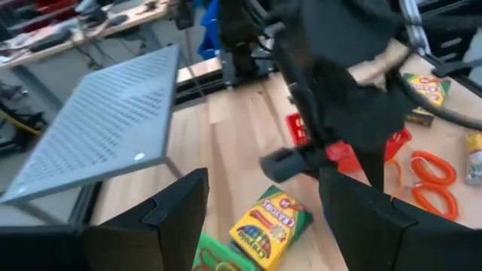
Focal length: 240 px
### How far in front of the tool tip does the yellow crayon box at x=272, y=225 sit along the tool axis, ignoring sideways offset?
17.2 cm

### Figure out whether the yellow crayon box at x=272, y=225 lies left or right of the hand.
right

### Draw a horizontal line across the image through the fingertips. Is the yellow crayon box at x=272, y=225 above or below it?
below

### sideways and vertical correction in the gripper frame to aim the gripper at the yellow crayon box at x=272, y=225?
2.9 cm right, 16.8 cm down

